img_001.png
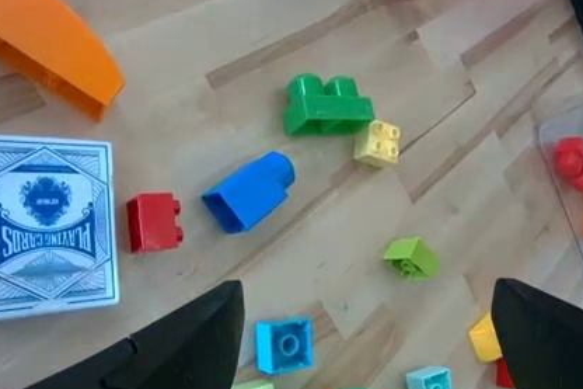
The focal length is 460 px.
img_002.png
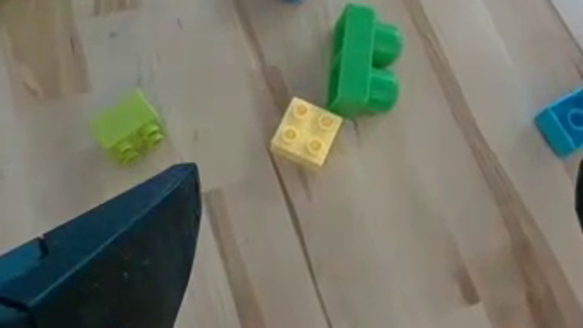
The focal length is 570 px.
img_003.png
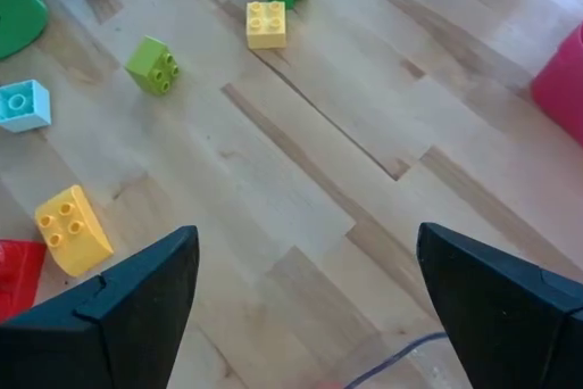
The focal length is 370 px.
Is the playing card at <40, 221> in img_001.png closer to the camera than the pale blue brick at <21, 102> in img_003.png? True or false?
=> true
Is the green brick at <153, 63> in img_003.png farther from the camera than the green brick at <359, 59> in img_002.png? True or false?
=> false
